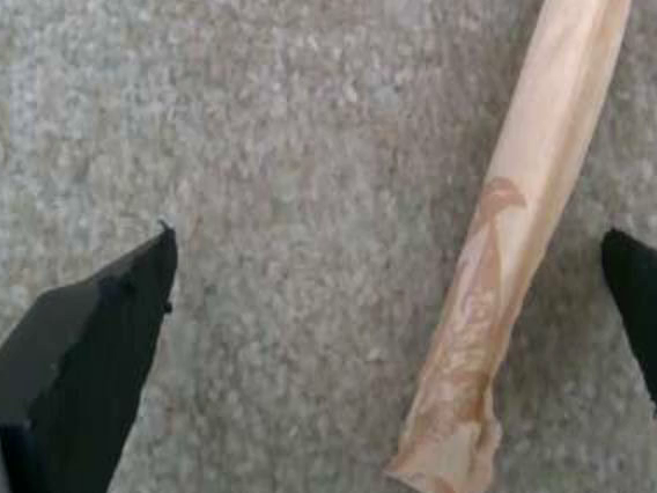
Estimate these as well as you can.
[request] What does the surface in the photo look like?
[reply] It is a speckled grey-beige surface that looks like carpet.
[request] In this picture, how far from the camera is the spot at 271,130? Reply in plain English.
[reply] About 0.135 m from the camera.
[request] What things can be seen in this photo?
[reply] A long, pale tan stick-like item with brownish markings and a crumpled end, and two black gripper fingers.
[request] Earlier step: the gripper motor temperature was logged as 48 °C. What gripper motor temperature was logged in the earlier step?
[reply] The logged gripper motor temperature was 48 °C.
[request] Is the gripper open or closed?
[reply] It is open.
[request] If I'm looking through this camera, how far away is the stick at 539,132? Reply in plain English.
[reply] Depth: 0.111 m.
